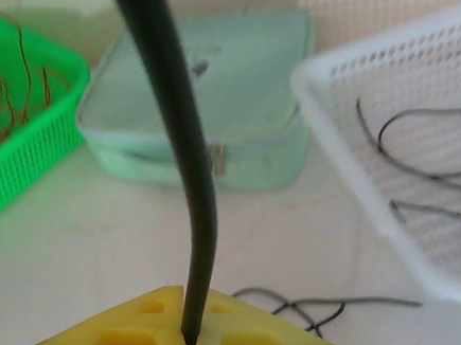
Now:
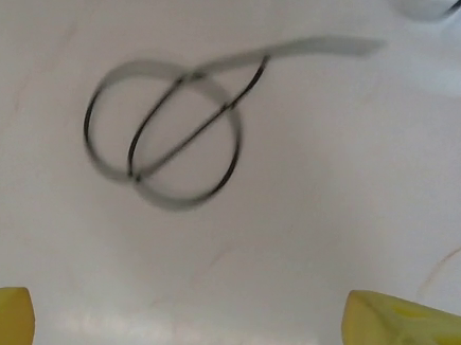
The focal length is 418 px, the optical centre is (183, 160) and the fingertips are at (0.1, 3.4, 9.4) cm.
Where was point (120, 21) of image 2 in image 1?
[249, 261]
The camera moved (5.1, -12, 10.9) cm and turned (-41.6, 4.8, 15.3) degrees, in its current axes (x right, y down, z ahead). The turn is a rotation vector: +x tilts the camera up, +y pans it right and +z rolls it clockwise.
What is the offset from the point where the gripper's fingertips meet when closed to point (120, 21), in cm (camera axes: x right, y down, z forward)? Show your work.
In image 1: (249, 261)
Lens distortion: small
With the camera's turn undone = (249, 261) rotated by (41.6, -4.8, -15.3) degrees = (199, -78)
Parallax in y = -78 - 21 = -99 px
Pixels from centre = -78 - 160 = -238 px
Depth = (focal length * move down - pixels from centre * move ahead) / parallax = (418 * (-12) - (-238) * 10.9) / (-99) = (-5016 - (-2594.2)) / (-99) = -2421.8 / (-99) = 24.5 cm
Right of the camera = (x - centre x) * depth / focal length = (120 - 183) * 24.5 / 418 = -3.7 cm
Down from the camera = (y - centre y) * depth / focal length = (21 - 160) * 24.5 / 418 = -8.1 cm
Offset = (right, down, depth) - fingertips = (-3.7, -8.1, 24.5) - (0.1, 3.4, 9.4) = (-3.8, -11.5, 15.1) cm
Between the fingers? no
